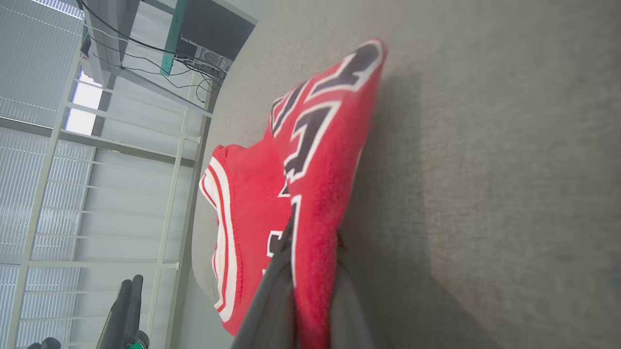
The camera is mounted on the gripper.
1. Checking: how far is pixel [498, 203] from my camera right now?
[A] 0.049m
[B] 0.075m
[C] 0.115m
B
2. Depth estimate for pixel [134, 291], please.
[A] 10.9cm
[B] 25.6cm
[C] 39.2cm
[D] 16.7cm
B
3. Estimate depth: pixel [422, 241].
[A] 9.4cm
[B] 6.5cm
A
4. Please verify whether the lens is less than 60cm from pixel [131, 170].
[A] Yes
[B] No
B
